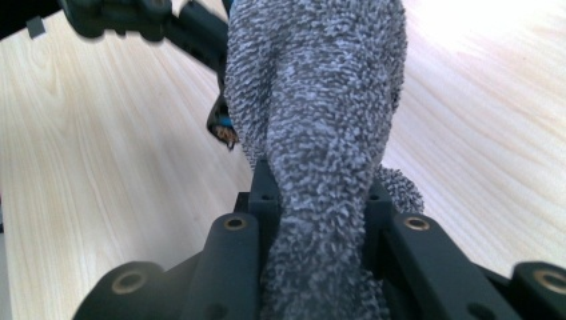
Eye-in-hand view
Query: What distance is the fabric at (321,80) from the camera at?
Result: Around 7.6 centimeters.
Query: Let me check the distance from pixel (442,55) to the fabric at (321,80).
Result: Around 24.3 centimeters.
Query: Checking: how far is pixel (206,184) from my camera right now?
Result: Around 24.0 centimeters.
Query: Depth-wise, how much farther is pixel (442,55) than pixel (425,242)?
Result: Around 19.8 centimeters.
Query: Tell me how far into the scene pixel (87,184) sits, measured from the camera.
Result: Around 26.1 centimeters.
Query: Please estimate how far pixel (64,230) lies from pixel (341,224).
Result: Around 26.7 centimeters.
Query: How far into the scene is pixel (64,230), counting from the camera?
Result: Around 24.2 centimeters.
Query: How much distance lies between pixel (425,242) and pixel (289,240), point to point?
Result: Around 3.1 centimeters.
